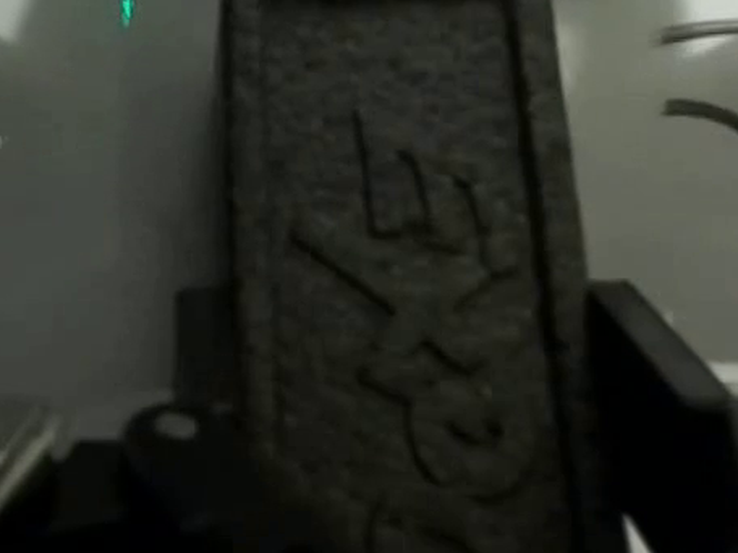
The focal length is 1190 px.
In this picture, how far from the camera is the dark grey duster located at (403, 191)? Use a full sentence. Relative to the camera, the dark grey duster located at (403, 191) sits at a depth of 6.5 inches.
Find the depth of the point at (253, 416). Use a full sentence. The range from the camera to the point at (253, 416) is 5.9 inches.
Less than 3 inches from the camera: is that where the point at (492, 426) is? no
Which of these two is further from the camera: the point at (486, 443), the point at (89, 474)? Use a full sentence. In this photo, of the point at (486, 443) and the point at (89, 474), the more distant one is the point at (486, 443).
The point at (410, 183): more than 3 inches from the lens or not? yes
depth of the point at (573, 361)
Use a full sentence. From the lens, the point at (573, 361) is about 6.3 inches away.
